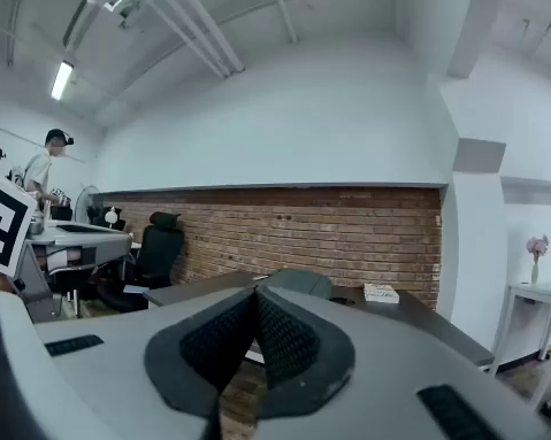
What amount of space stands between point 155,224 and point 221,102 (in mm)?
1427

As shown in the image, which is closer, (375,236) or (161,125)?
(375,236)

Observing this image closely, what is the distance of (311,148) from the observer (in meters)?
1.15

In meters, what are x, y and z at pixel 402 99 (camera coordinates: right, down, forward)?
(0.960, -0.849, 0.966)

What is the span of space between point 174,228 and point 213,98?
1.47 m

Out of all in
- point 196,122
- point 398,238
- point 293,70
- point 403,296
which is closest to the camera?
point 403,296

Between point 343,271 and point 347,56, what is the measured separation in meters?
1.79

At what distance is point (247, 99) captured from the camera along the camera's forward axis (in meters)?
1.40

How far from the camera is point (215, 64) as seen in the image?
4.549 feet

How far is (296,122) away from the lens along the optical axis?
120.9 centimetres

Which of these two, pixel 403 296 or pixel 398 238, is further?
pixel 398 238

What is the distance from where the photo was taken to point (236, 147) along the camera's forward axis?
1353mm

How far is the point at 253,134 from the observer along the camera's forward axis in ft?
4.32

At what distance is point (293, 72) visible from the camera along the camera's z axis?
1278 millimetres

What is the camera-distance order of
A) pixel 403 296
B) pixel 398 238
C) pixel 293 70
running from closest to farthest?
pixel 403 296
pixel 398 238
pixel 293 70

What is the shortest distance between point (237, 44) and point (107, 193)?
10.409 ft

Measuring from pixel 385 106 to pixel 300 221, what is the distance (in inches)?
41.45

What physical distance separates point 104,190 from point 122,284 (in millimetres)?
2270

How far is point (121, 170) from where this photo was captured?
2.06m

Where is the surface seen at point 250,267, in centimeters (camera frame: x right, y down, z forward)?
(-19.1, 36.8, 132.3)

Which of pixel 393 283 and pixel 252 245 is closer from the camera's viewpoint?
pixel 393 283

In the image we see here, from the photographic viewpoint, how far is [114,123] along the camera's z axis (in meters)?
2.66

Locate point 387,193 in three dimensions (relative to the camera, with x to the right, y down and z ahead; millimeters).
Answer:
(758, -164, 1081)
